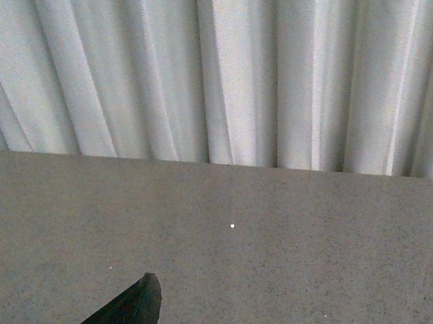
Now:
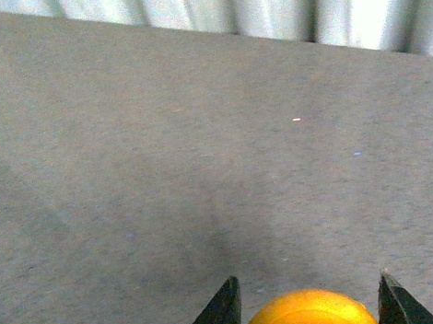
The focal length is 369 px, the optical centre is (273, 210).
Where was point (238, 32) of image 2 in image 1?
[152, 157]
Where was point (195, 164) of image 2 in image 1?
[112, 238]
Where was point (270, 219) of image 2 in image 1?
[166, 267]
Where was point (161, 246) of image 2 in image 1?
[80, 290]
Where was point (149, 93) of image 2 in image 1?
[78, 196]
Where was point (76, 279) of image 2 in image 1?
[4, 318]
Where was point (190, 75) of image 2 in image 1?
[112, 185]
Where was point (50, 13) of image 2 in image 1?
out of view
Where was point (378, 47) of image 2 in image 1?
[251, 163]
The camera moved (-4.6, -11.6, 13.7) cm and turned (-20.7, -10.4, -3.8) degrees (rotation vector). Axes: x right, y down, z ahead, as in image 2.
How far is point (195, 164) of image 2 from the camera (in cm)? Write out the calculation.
Match in image 1: (112, 238)
Lens distortion: small
Without the rotation = (112, 238) rotated by (20.7, 10.4, 3.8) degrees = (185, 95)
Disparity in y = 95 − 164 = -69 px
Pixels from centre = 95 − 210 = -115 px
Depth = (focal length × move down − pixels from centre × move ahead) ÷ disparity = (369 × (-11.6) − (-115) × 13.7) ÷ (-69) = (-4280.4 − (-1575.5)) ÷ (-69) = -2704.9 ÷ (-69) = 39.2 cm
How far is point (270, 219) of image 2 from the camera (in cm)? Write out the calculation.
Match in image 1: (166, 267)
Lens distortion: small
Without the rotation = (166, 267) rotated by (20.7, 10.4, 3.8) degrees = (236, 127)
Disparity in y = 127 − 219 = -92 px
Pixels from centre = 127 − 210 = -83 px
Depth = (focal length × move down − pixels from centre × move ahead) ÷ disparity = (369 × (-11.6) − (-83) × 13.7) ÷ (-92) = (-4280.4 − (-1137.1)) ÷ (-92) = -3143.3 ÷ (-92) = 34.2 cm
